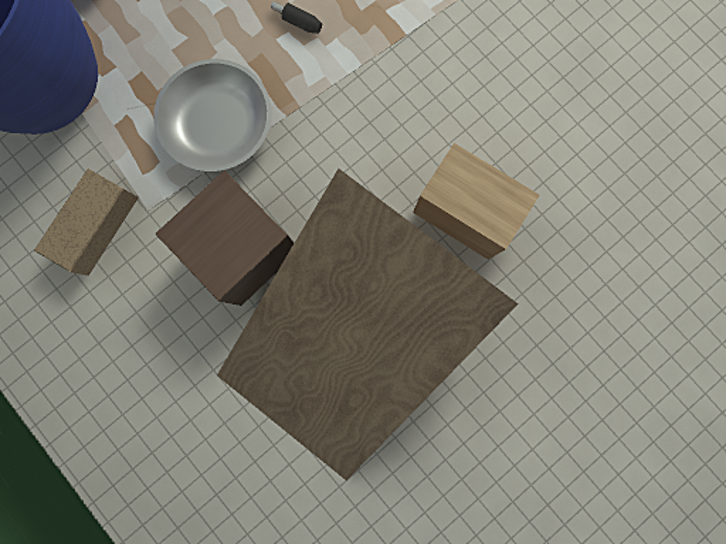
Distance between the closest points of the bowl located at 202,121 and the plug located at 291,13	48mm
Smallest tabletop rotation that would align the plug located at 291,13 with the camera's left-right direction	28°
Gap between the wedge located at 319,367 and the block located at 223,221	9mm
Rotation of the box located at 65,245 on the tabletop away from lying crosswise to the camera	60°
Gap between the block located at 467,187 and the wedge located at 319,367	29mm
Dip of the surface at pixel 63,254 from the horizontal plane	0°
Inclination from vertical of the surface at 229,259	90°
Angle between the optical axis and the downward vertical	7°
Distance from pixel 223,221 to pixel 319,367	101mm
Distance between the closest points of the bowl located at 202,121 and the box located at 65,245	35mm
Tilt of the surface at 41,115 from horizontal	79°
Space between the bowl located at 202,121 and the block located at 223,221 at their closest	15mm
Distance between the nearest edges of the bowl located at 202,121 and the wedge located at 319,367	69mm
